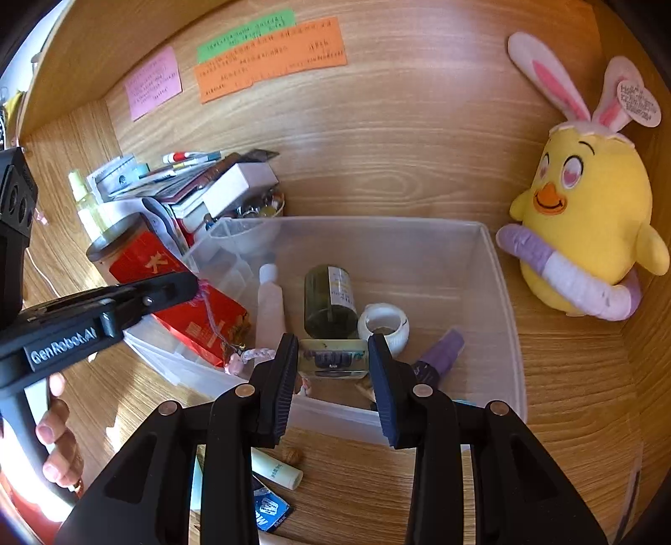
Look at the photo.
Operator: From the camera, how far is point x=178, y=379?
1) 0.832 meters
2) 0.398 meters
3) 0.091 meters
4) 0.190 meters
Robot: 4) 0.190 meters
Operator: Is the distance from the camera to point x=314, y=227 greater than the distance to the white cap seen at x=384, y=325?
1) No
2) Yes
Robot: 2) Yes
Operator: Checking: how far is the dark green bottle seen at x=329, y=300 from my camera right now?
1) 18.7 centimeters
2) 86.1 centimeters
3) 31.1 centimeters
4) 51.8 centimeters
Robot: 1) 18.7 centimeters
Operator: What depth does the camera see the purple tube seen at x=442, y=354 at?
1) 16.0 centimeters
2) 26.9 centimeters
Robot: 1) 16.0 centimeters
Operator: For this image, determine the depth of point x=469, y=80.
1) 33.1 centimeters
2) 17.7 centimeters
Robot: 2) 17.7 centimeters
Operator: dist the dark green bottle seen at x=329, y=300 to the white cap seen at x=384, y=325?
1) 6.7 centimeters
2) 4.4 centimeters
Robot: 2) 4.4 centimeters
